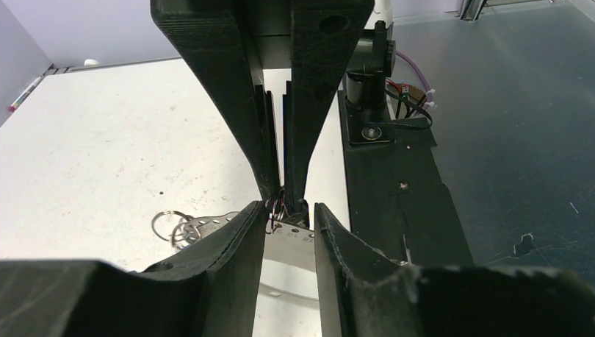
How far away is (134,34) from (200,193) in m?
0.542

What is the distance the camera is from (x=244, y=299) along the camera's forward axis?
0.324 feet

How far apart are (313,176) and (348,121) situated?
11.9 cm

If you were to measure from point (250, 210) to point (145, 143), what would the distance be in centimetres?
51.0

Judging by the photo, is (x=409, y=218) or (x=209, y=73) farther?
(x=409, y=218)

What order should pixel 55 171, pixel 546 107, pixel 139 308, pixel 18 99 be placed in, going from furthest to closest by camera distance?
pixel 18 99, pixel 55 171, pixel 546 107, pixel 139 308

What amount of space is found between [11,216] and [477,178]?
70.3 centimetres

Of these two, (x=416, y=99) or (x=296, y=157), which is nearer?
(x=296, y=157)

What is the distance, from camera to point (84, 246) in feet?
1.452

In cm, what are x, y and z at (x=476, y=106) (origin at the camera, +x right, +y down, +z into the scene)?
(29.2, -10.1, 51.4)

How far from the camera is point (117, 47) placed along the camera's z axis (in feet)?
2.650

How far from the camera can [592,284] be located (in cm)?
32.3

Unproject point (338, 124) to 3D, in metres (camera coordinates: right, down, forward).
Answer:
(0.068, -0.073, 0.531)

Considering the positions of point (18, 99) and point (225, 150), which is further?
point (18, 99)

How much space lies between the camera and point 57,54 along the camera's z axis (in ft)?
2.722

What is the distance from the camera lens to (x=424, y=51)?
63.1cm

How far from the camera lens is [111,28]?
768 millimetres

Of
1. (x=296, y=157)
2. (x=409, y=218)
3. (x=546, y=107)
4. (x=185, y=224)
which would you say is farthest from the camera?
(x=546, y=107)

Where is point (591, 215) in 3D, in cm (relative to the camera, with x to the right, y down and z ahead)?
(35.0, 5.6, 37.1)

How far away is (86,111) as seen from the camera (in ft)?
2.166

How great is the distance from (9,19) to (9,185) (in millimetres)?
459

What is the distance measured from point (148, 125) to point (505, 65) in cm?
66.8

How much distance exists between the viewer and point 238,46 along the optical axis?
0.316 ft
